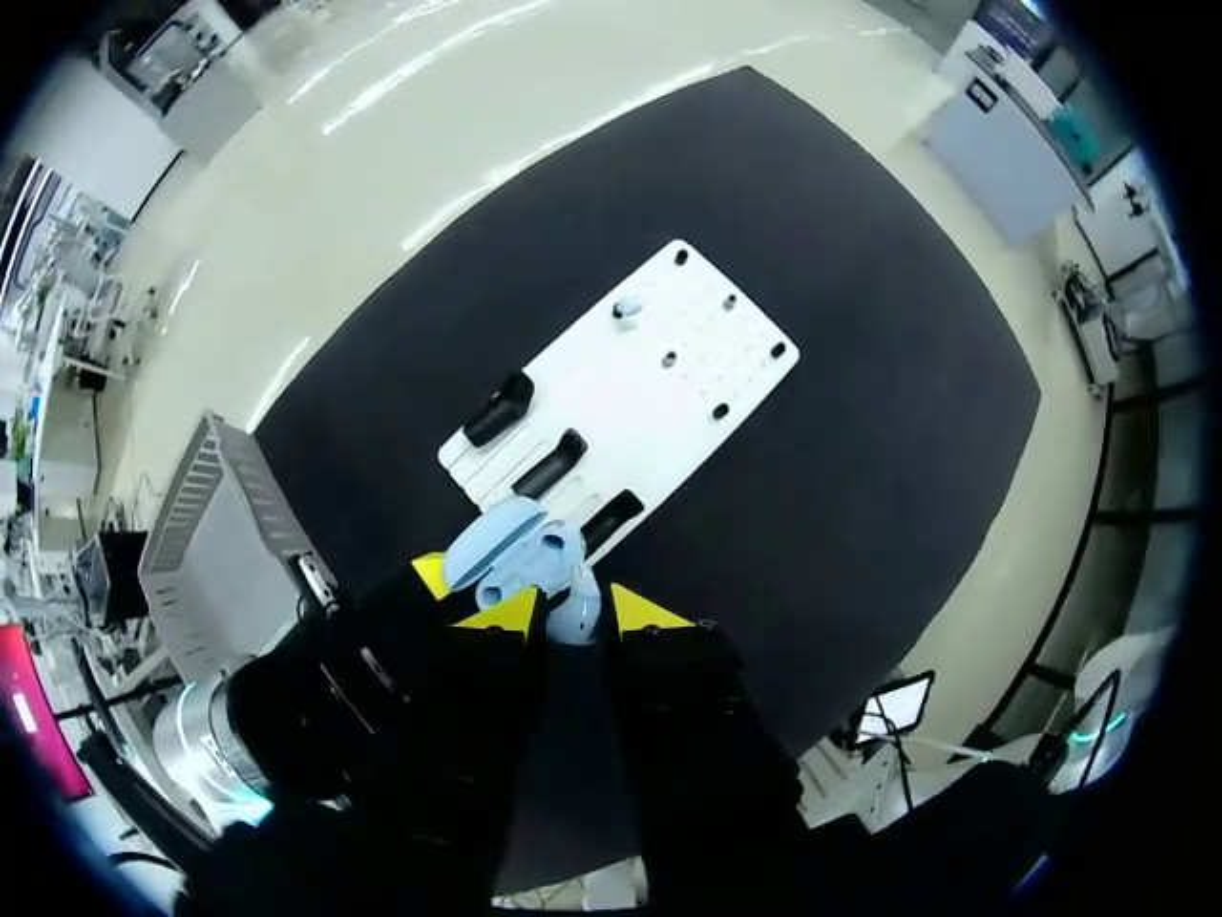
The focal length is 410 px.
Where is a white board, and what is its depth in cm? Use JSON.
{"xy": [638, 402], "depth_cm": 32.6}
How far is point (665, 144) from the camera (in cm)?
36.2
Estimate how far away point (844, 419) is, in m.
0.322
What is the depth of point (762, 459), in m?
0.322
